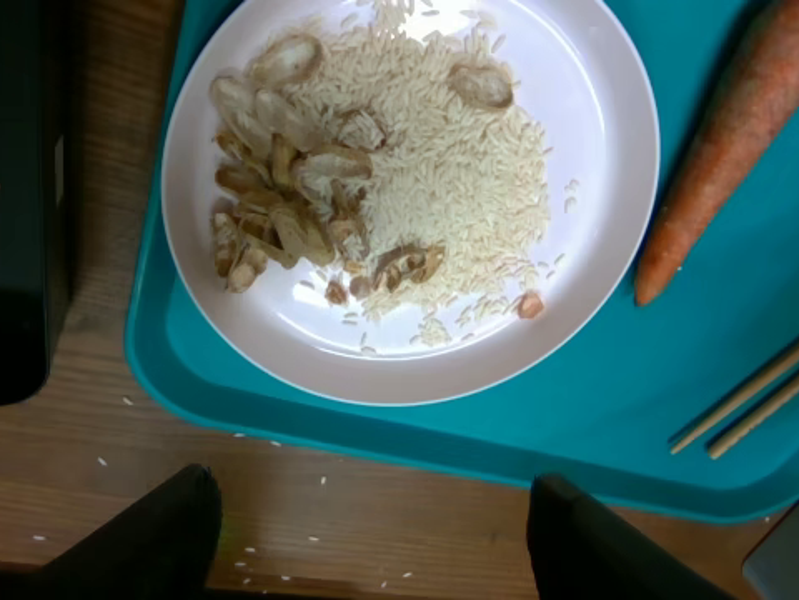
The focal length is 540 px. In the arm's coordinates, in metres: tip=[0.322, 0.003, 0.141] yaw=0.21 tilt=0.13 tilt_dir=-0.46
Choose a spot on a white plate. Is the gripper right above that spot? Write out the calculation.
White plate: at (568, 50)
Going straight down, the gripper lands at: (340, 221)
Error right in the picture ≈ 0.083 m
Error up in the picture ≈ 0.057 m
Picture right, in the arm's axes = (cos(yaw), sin(yaw)) = (cos(0.21), sin(0.21)) = (0.978, 0.208)
Picture up, in the arm's axes = (-sin(yaw), cos(yaw)) = (-0.208, 0.978)
Move = error right × picture right + error up × picture up = 0.083 × (0.978, 0.208) + 0.057 × (-0.208, 0.978) = (0.069, 0.073) m
Goal = tip + move = (0.322, 0.003) + (0.069, 0.073) = (0.391, 0.076) m
Length of the move = √(0.069² + 0.073²) = 0.100 m
Lined up (within 0.02 m)? 0.100 ≥ 0.02, so no
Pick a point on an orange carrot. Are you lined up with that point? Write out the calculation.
Orange carrot: at (771, 75)
Going straight down, the gripper lands at: (340, 221)
Error right in the picture ≈ 0.150 m
Error up in the picture ≈ 0.051 m
Picture right, in the arm's axes = (cos(yaw), sin(yaw)) = (cos(0.21), sin(0.21)) = (0.978, 0.208)
Picture up, in the arm's axes = (-sin(yaw), cos(yaw)) = (-0.208, 0.978)
Move = error right × picture right + error up × picture up = 0.150 × (0.978, 0.208) + 0.051 × (-0.208, 0.978) = (0.136, 0.081) m
Goal = tip + move = (0.322, 0.003) + (0.136, 0.081) = (0.458, 0.084) m
Length of the move = √(0.136² + 0.081²) = 0.158 m
Lined up (within 0.02 m)? 0.158 ≥ 0.02, so no
